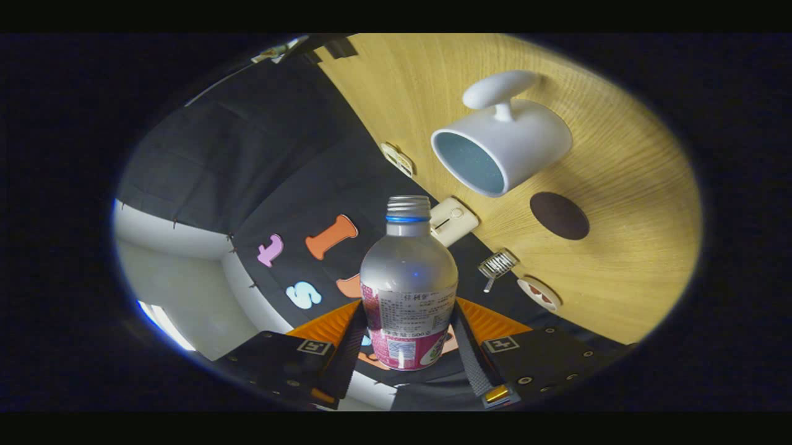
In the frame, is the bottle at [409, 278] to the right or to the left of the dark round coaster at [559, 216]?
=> left
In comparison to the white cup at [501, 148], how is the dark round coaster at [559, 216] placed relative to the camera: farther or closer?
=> farther
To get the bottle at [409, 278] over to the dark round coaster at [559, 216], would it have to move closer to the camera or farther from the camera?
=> farther
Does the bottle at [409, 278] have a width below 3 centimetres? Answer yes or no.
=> No
